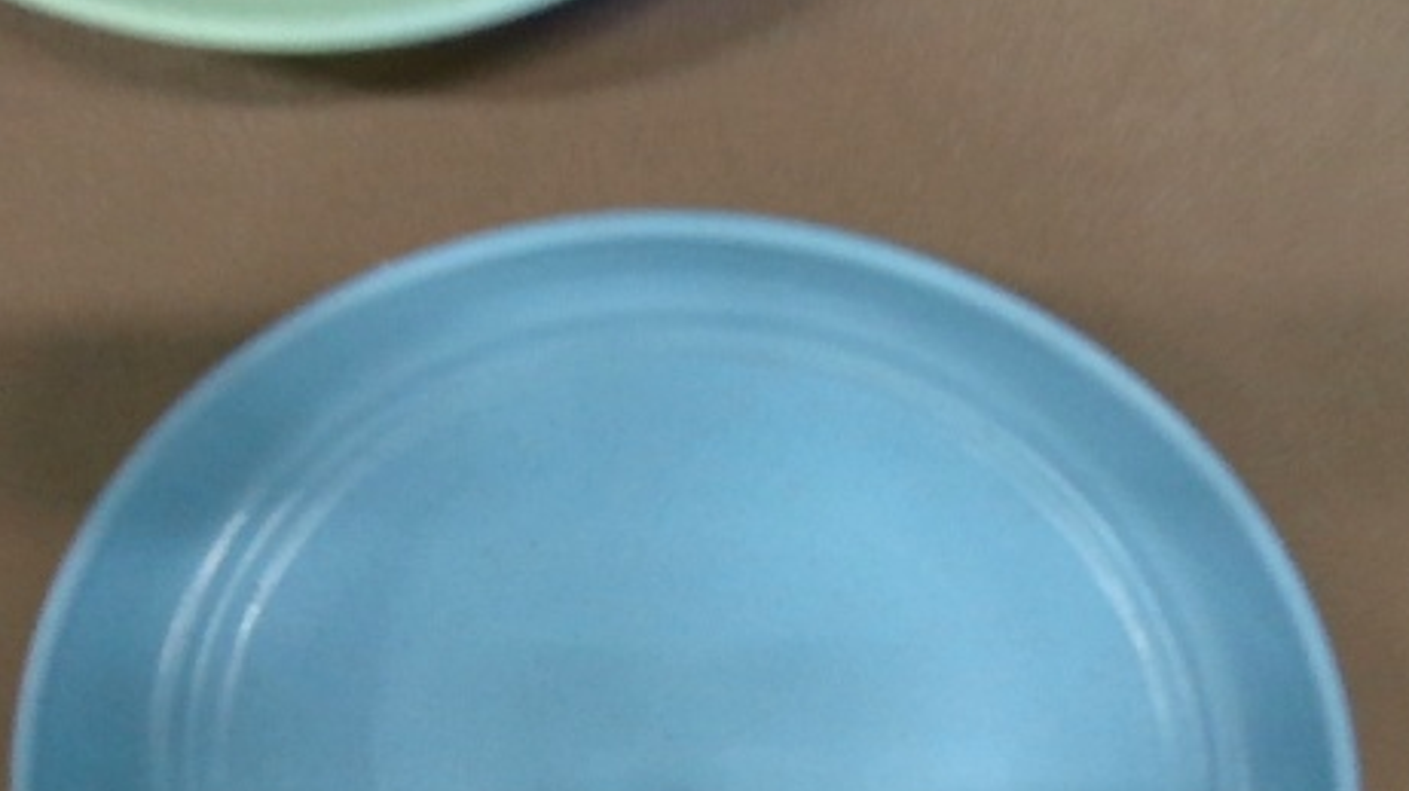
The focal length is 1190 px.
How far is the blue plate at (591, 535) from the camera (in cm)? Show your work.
Actual span ≈ 19.0 cm
Edge pixels: (16, 742), (1349, 742)
Span in pixels = 1349 − 16 = 1333 px
Depth = focal length × actual span / span in pixels = 1190 × 19.0 / 1333 = 17.0 cm
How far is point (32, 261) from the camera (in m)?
0.176
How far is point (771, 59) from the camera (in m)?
0.167
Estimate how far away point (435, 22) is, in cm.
14.3
